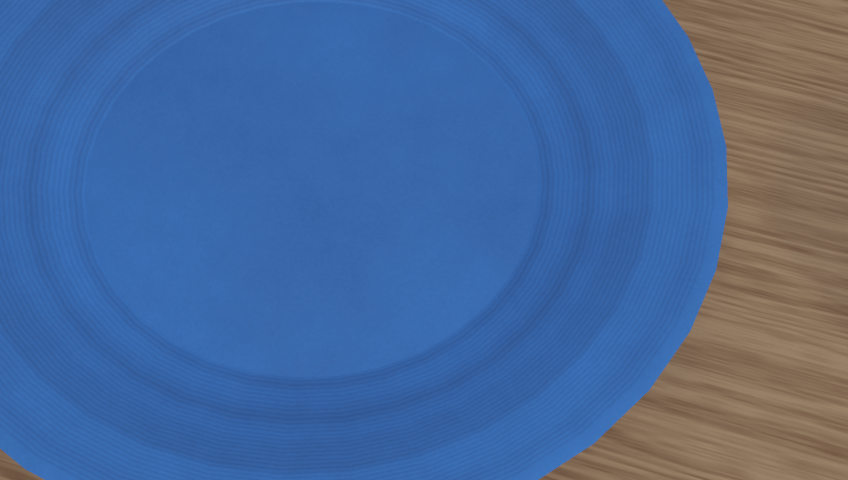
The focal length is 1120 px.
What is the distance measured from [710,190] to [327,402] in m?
0.101

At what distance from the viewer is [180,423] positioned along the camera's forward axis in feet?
0.777

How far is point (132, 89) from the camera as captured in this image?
29.1 cm

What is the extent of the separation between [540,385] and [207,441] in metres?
0.071

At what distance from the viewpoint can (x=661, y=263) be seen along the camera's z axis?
254 millimetres

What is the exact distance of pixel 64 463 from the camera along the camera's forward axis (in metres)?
0.222

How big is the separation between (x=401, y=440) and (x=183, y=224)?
0.259 ft

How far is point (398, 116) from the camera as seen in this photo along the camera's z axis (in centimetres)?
29.0

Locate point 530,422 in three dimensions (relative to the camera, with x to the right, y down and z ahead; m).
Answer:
(0.022, 0.038, 0.233)

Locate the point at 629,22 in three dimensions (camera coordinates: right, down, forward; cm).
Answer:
(5.3, -5.6, 29.0)

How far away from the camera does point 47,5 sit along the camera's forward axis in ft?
0.953

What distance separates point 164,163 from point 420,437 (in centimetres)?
9.9

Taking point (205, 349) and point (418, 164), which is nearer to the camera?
point (205, 349)

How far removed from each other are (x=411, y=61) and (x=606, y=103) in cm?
5.3

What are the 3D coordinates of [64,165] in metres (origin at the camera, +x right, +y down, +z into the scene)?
(-0.088, -0.018, 0.276)

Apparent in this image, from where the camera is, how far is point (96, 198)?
0.899ft

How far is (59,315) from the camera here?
0.824 ft

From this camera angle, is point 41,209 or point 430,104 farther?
point 430,104

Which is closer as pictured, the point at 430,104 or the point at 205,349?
the point at 205,349

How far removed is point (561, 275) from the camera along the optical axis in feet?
0.859

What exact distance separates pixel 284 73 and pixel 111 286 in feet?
0.243
